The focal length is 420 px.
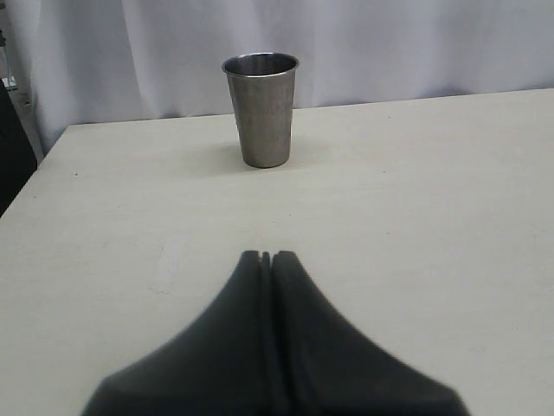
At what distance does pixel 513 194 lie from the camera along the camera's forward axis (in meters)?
0.455

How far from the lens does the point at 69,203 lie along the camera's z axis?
0.481 meters

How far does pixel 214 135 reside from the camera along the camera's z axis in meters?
0.610

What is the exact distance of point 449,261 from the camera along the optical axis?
0.374m

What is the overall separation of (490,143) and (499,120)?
0.078 meters

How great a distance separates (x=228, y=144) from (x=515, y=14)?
0.466 m

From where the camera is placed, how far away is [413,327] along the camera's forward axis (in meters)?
0.318

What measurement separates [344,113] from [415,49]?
0.144 meters

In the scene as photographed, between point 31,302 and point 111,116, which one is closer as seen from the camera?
point 31,302

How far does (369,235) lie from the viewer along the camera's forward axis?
408 millimetres

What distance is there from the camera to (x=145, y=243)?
41.3 centimetres

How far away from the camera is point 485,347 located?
0.988 ft

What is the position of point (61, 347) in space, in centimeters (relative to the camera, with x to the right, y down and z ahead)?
(-15.8, 11.7, 31.8)

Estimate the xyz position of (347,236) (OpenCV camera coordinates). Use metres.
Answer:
(0.069, 0.046, 0.408)

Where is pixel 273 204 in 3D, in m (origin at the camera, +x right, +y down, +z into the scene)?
(-0.002, 0.018, 0.459)

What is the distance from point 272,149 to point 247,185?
0.185ft

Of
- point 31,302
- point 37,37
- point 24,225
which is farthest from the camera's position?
point 37,37

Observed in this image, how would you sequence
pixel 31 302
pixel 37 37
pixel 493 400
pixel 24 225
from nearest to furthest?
pixel 493 400 → pixel 31 302 → pixel 24 225 → pixel 37 37

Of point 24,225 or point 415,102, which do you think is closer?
point 24,225

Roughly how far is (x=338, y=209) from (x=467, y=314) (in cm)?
16.2

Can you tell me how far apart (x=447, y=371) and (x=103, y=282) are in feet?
0.916

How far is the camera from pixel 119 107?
0.653m

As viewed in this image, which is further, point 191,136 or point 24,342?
point 191,136
